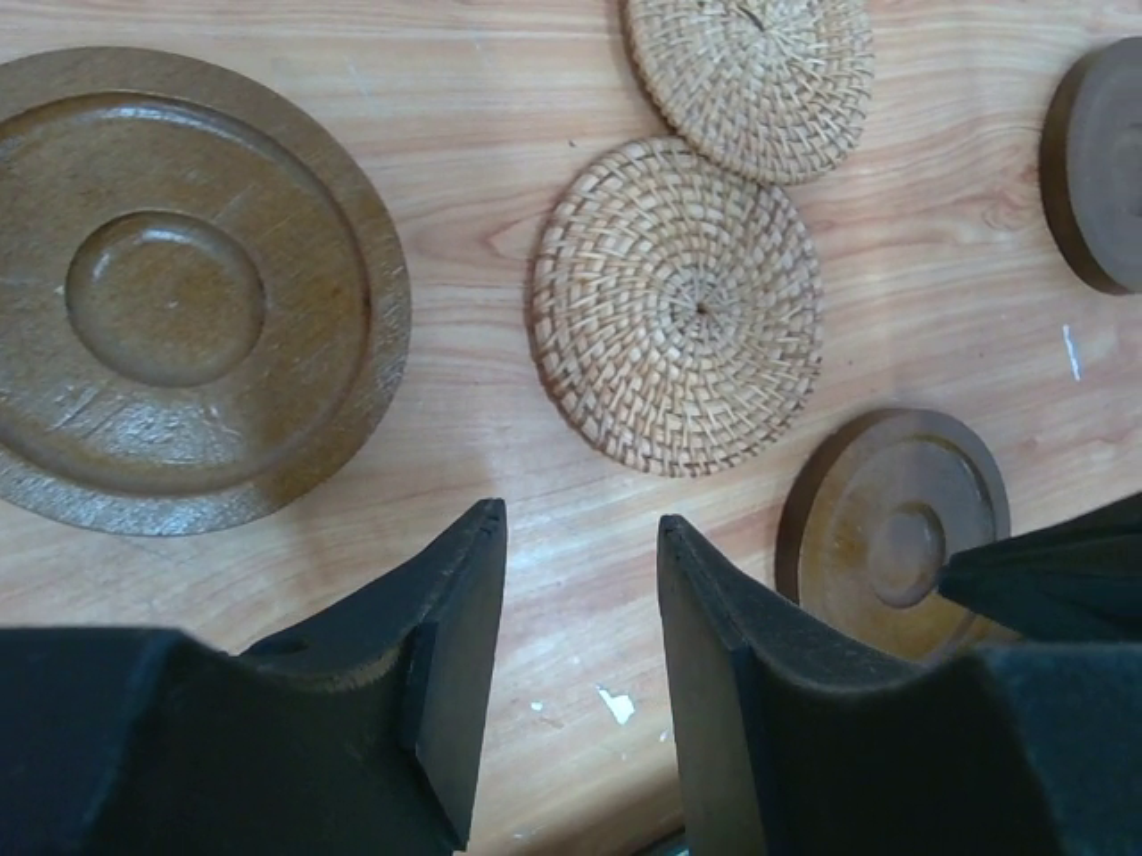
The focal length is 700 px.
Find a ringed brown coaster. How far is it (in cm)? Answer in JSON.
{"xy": [204, 280], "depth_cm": 16.5}
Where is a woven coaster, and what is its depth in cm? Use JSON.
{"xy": [675, 298], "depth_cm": 21.7}
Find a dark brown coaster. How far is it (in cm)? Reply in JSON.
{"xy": [1092, 134], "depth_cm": 28.9}
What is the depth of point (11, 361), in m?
0.148
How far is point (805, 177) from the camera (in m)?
0.229
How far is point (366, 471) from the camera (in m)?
0.187
